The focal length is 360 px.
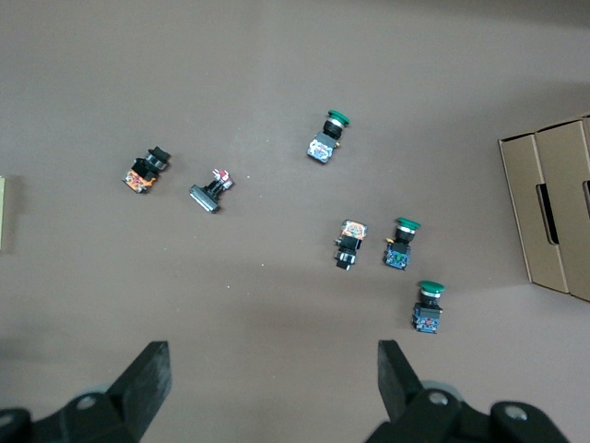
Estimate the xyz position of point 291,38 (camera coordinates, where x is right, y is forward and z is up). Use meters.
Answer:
(-0.009, 0.574, 0.299)

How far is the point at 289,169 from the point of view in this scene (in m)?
0.58

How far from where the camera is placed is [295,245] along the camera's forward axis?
591 mm

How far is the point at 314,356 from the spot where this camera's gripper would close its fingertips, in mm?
469

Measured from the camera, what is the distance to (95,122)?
0.58 meters

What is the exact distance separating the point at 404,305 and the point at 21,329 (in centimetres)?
64.9

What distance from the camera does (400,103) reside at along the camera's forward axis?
578 mm

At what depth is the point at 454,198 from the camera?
1.922 feet

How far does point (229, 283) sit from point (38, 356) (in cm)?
35.3

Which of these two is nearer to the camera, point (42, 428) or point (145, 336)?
point (42, 428)

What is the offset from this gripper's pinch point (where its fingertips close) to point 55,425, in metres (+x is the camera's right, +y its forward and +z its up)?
(-0.058, -0.063, 0.002)

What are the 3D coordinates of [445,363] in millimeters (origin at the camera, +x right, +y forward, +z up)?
(251, 600, -237)

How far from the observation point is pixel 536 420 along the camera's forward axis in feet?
0.31

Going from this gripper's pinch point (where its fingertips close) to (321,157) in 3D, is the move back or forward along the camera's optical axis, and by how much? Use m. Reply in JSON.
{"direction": "forward", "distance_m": 0.396}

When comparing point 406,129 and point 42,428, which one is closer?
point 42,428

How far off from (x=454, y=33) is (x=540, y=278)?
0.42m

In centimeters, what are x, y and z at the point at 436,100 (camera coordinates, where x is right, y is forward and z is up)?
(22.7, 57.8, 20.0)

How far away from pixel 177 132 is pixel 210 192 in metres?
0.12

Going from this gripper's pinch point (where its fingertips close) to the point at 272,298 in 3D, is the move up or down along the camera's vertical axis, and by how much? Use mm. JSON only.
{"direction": "down", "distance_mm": 66}

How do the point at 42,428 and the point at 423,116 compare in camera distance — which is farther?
the point at 423,116

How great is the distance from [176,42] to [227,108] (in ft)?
0.44

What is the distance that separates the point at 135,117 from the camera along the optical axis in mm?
582

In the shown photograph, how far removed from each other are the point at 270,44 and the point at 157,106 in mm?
210

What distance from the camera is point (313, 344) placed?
1.968 ft

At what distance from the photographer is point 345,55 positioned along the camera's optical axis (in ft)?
1.89
